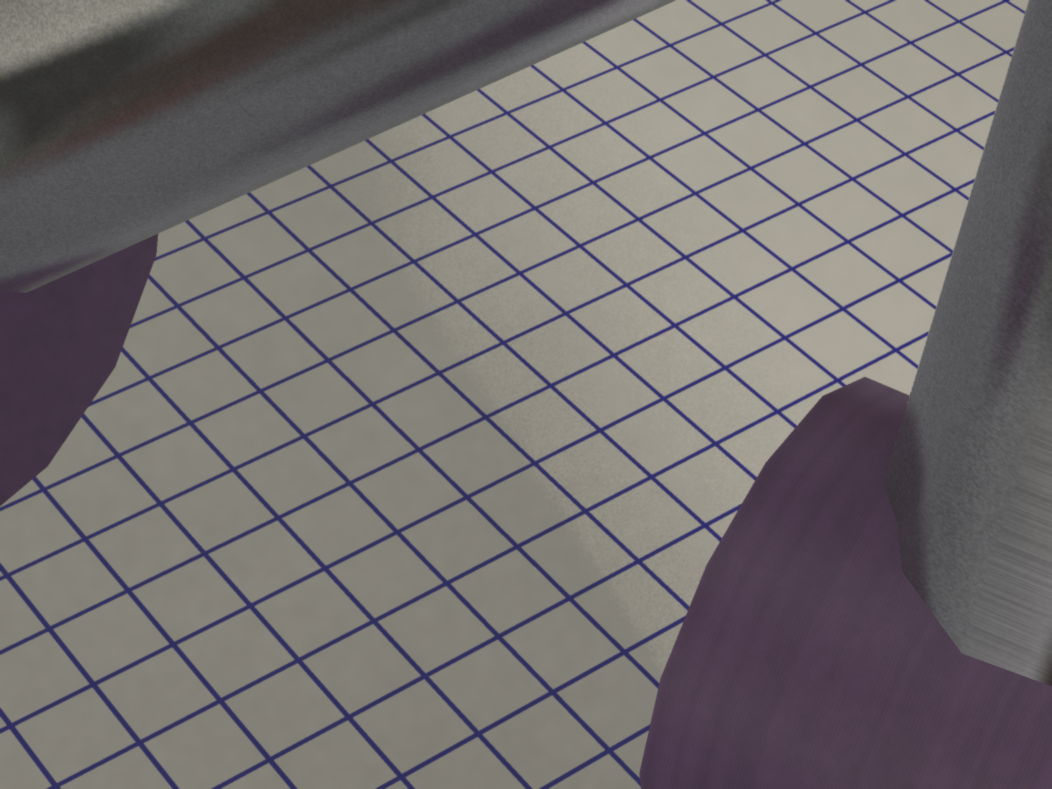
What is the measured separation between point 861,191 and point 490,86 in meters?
0.140

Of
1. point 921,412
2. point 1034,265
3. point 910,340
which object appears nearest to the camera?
point 1034,265

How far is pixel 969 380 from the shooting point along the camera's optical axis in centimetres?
35.5

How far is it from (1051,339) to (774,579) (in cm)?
6.1

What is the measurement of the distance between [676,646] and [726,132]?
481mm

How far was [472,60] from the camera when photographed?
1.086ft

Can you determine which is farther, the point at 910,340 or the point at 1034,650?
the point at 910,340

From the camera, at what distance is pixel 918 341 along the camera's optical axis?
2.488 feet

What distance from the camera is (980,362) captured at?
1.157ft

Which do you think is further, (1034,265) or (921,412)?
(921,412)

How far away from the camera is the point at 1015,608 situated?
1.170 feet

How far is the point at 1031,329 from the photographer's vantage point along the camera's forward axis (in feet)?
1.130

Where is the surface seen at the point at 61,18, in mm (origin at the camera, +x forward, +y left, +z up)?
(320, 62, 51)

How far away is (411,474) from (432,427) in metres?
0.022

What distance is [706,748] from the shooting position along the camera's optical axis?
1.250 ft

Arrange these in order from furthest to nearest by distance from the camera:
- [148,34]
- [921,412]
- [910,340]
[910,340] → [921,412] → [148,34]

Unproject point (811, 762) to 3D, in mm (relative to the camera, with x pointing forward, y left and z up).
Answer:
(371, -44, -57)

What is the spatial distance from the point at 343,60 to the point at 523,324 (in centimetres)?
43.7

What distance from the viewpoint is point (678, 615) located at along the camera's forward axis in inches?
26.32

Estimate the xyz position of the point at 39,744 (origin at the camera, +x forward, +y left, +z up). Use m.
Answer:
(0.630, 0.129, -0.093)

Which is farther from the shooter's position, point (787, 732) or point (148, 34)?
point (787, 732)

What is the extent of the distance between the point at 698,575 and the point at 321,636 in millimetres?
109

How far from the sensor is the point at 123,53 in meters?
0.322
